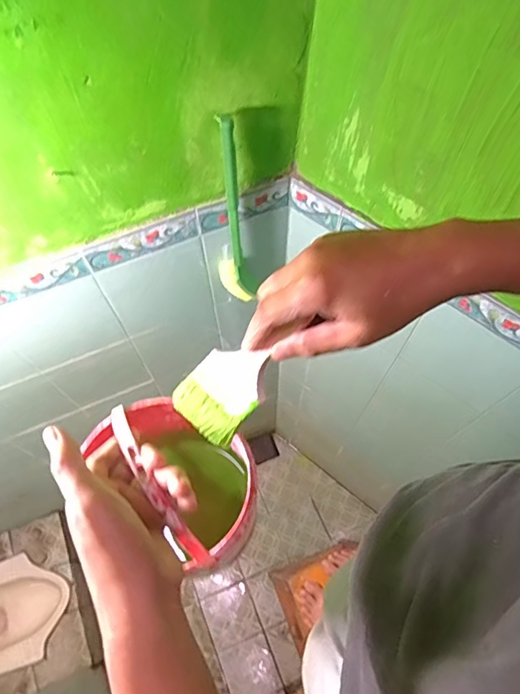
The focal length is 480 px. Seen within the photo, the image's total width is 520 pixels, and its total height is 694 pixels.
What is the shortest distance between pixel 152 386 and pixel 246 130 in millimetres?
749

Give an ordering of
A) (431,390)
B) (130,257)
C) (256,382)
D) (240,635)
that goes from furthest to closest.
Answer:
(240,635) → (431,390) → (130,257) → (256,382)

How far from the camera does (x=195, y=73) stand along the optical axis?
2.044 ft

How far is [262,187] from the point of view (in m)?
0.852

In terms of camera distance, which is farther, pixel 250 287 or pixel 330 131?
pixel 250 287

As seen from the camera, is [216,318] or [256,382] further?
[216,318]

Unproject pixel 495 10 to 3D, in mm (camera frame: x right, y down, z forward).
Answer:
(230, -328, 480)

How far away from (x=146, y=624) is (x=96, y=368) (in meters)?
0.968

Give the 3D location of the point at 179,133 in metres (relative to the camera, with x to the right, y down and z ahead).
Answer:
(-0.115, -0.305, 0.696)

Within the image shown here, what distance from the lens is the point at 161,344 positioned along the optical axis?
1147 millimetres

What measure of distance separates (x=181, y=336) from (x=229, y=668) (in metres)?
1.495

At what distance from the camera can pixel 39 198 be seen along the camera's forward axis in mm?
697

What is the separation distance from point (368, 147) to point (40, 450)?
3.896 feet

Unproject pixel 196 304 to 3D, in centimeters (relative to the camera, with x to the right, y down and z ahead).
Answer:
(-14.5, -9.6, 110.0)

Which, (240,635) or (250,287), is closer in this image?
(250,287)

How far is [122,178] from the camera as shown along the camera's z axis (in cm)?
72.3

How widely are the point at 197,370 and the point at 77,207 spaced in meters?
0.455

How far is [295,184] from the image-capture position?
0.854m

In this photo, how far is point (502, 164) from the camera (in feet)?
1.918

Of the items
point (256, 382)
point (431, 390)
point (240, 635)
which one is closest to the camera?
point (256, 382)

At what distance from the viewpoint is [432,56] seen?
0.557 metres

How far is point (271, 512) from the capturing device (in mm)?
2117

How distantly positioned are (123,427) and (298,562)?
6.020ft
